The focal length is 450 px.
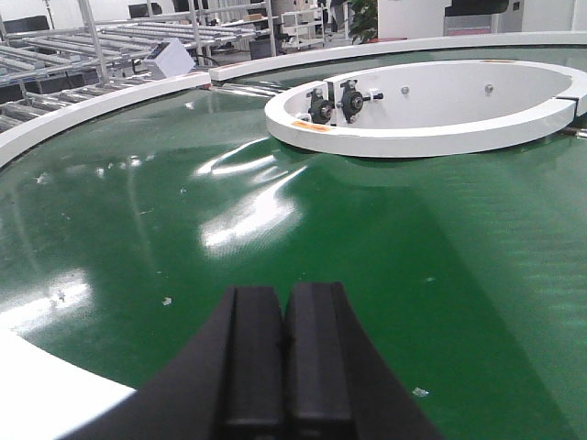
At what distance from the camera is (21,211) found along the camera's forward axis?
62.8 centimetres

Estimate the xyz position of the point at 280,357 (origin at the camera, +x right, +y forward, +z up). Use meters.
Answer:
(-0.001, 0.094, -0.033)

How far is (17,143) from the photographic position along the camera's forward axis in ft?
2.893

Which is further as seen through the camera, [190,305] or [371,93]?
[371,93]

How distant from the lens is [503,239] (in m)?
0.429

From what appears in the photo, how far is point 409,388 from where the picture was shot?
0.291 metres

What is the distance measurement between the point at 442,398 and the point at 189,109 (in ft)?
3.199

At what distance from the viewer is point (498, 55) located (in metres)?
1.338

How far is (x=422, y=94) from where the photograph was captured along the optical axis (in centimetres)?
113.8

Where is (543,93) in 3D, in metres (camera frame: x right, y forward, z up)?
(0.510, 0.905, 0.211)

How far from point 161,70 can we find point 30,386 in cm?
160.6

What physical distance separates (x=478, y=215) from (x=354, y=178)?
6.87 inches

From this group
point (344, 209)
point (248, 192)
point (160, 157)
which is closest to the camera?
point (344, 209)

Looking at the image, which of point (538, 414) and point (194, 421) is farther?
point (538, 414)

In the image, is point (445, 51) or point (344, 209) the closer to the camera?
point (344, 209)

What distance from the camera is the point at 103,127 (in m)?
1.043

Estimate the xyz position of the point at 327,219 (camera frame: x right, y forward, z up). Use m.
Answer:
(0.048, 0.505, -0.022)

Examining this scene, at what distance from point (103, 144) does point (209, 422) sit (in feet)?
3.032

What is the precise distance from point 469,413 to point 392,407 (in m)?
0.225

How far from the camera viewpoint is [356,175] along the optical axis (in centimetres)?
61.3

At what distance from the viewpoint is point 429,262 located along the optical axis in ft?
1.337

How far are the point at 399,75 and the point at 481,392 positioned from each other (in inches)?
38.34

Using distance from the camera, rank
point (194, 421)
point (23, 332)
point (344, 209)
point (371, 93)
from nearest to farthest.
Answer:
point (194, 421), point (23, 332), point (344, 209), point (371, 93)
